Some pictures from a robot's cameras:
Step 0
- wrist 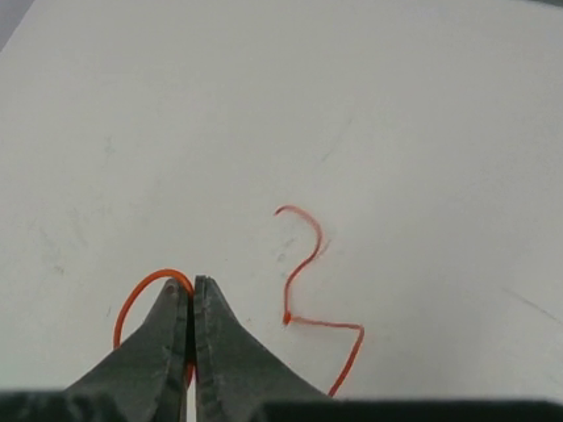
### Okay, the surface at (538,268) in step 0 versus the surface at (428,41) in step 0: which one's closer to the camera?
surface at (538,268) in step 0

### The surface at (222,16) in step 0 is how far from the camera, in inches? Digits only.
17.0

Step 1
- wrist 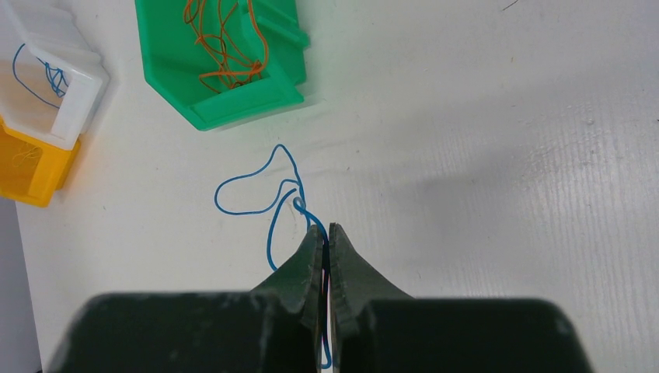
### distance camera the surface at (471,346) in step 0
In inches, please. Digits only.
10.6

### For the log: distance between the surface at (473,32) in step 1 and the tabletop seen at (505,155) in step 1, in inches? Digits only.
3.5

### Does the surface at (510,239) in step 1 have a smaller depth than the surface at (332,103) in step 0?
yes

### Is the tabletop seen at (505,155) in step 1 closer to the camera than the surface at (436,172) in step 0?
yes

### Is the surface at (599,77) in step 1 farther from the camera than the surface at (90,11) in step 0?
no

